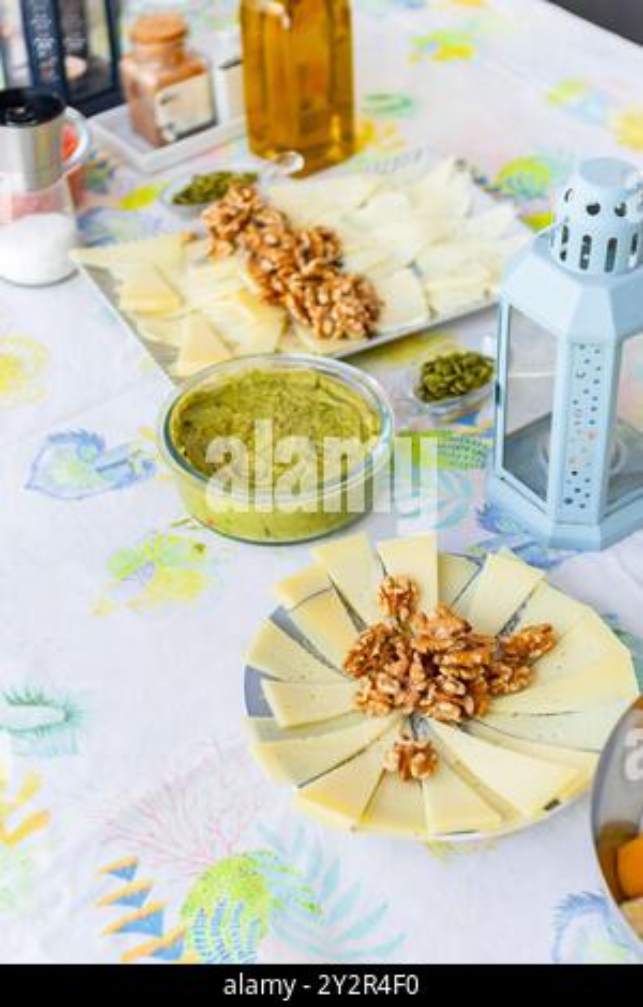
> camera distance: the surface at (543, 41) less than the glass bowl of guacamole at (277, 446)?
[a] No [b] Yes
[a]
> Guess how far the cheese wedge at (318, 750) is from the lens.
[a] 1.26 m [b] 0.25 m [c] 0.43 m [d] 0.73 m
[a]
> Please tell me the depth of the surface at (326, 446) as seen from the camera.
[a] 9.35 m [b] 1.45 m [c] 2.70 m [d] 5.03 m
[b]
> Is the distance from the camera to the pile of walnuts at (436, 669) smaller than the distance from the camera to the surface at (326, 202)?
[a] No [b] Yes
[b]
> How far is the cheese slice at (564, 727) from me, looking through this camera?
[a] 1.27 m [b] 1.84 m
[a]
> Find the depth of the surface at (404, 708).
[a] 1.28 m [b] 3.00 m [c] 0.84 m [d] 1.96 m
[a]
